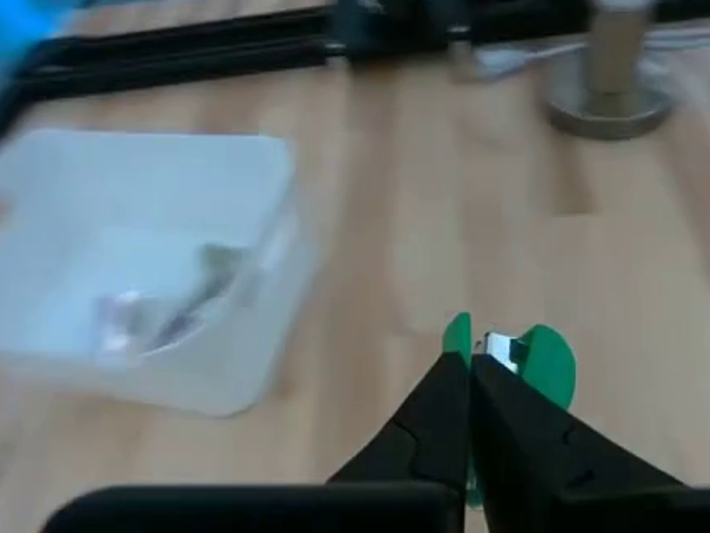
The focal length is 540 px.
Prompt: the depth at the point at (277,256)?
Options: 52.5 cm | 16.1 cm | 29.0 cm
Response: 29.0 cm

Prompt: Estimate the distance between the camera and the point at (539,146).
Options: 67.4 cm | 121.4 cm | 37.4 cm | 218.5 cm
Response: 37.4 cm

Prompt: The point at (276,103) or the point at (47,467): which one is farther away from the camera?
Options: the point at (47,467) | the point at (276,103)
Response: the point at (276,103)

Prompt: Is the point at (579,70) nearer to the camera than the point at (72,429), or the other way round?
Options: the point at (579,70) | the point at (72,429)
Response: the point at (72,429)

Prompt: Checking: how far is the point at (400,279) from my camera right now?
Options: 32.6 cm | 12.3 cm | 7.5 cm | 20.0 cm
Response: 32.6 cm

